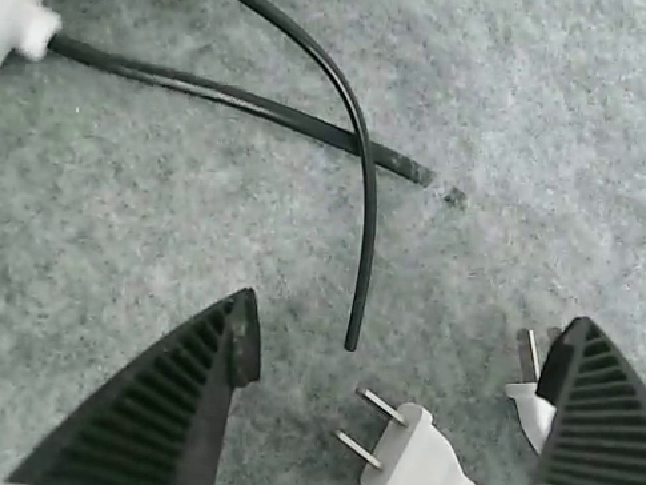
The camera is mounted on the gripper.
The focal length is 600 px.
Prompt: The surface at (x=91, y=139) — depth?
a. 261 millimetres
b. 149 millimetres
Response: b

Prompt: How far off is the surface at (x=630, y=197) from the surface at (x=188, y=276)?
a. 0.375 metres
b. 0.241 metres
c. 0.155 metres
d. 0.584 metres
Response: c

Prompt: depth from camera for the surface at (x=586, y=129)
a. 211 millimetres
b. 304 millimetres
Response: a

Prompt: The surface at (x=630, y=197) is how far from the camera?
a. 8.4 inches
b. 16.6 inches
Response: a

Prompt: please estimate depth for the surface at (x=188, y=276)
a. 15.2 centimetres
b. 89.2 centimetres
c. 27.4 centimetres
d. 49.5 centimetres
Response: a

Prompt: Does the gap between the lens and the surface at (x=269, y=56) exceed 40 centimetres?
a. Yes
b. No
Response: b

